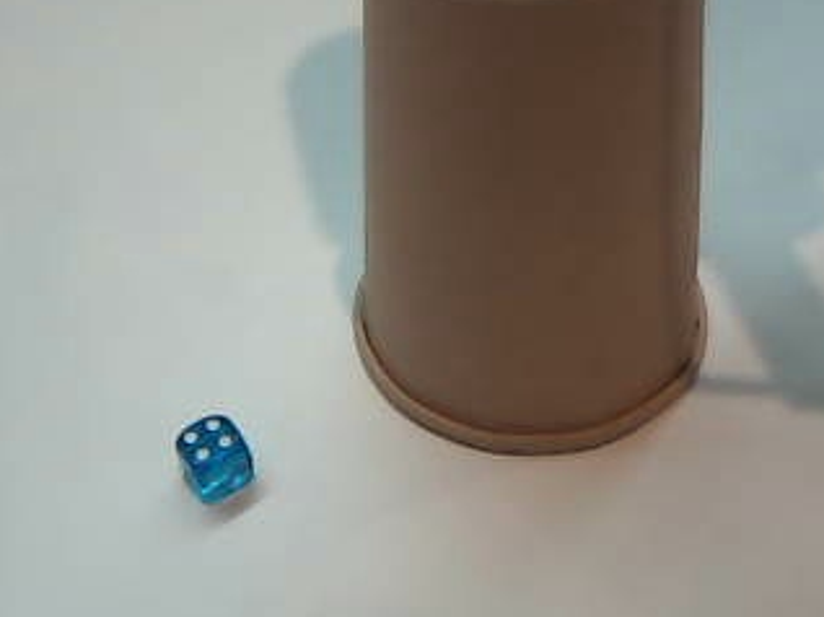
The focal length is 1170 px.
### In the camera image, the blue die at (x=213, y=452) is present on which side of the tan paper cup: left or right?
Left.

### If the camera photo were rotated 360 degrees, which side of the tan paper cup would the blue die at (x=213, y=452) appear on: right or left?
Left.

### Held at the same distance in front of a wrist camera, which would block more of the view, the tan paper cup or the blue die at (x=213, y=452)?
The tan paper cup.

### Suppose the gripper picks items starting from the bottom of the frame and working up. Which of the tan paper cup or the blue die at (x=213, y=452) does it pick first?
The blue die.

